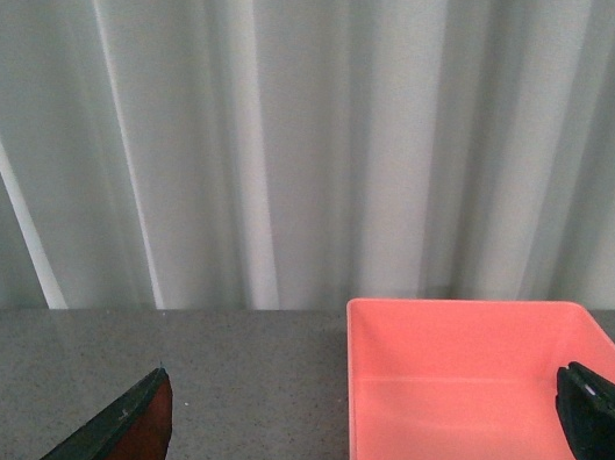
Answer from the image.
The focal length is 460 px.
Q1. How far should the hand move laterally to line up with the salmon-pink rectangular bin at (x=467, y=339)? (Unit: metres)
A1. Approximately 0.159m to the right.

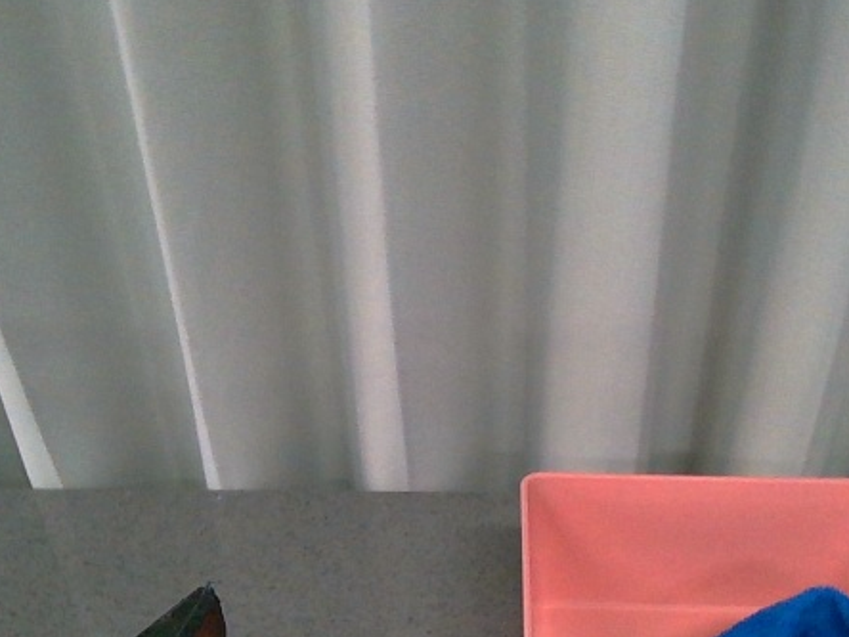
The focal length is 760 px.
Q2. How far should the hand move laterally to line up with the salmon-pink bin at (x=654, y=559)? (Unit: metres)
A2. Approximately 0.122m to the right.

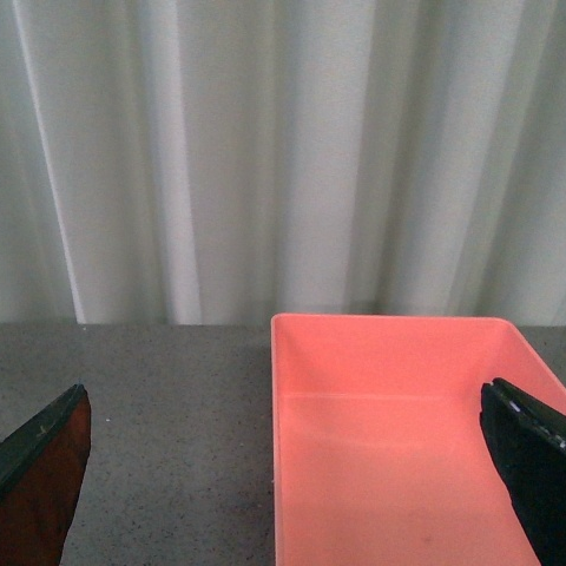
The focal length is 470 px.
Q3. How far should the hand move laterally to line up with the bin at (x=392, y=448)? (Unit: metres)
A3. Approximately 0.146m to the right.

